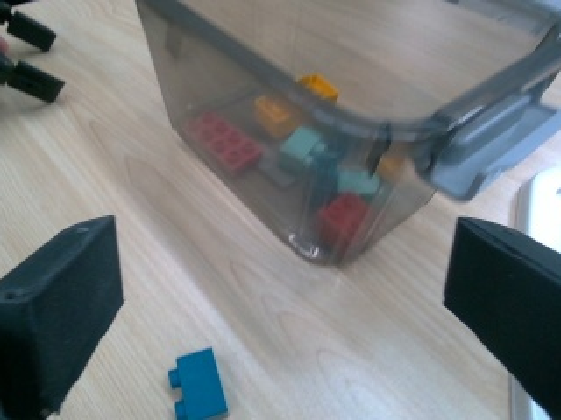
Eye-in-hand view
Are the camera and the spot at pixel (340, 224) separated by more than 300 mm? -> No
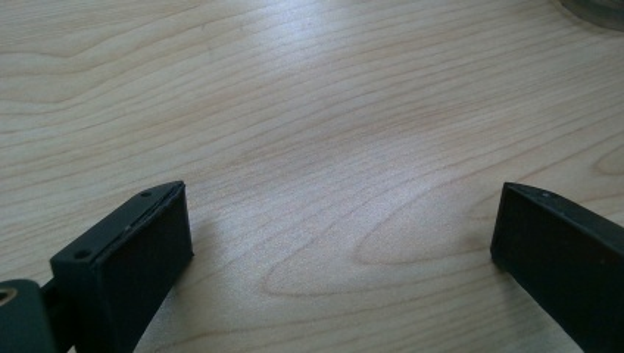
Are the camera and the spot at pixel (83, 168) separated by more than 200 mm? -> No
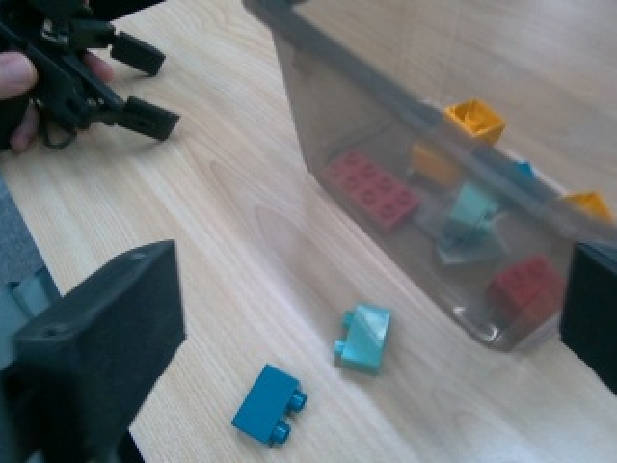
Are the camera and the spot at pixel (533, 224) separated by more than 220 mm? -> No
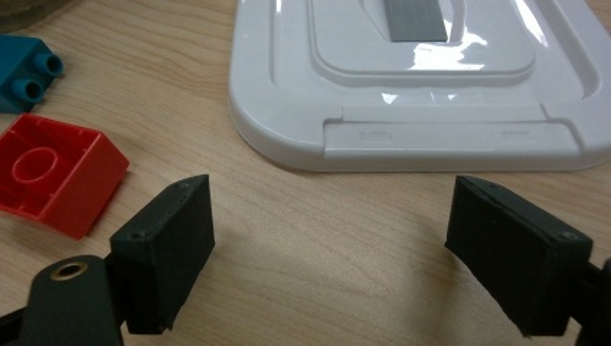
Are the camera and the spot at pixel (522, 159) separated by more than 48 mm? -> Yes
